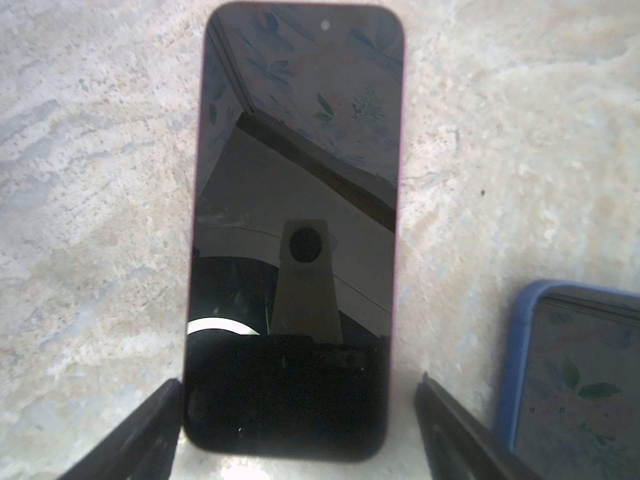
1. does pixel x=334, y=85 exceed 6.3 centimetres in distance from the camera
Yes.
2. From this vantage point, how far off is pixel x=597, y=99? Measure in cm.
Somewhere near 11.0 centimetres.
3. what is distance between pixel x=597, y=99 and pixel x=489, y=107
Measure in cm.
Close to 4.0 centimetres.
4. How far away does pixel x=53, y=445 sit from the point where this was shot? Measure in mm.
92 millimetres.
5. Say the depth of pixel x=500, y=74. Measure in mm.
Close to 108 millimetres.
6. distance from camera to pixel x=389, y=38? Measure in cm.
Around 9.5 centimetres.
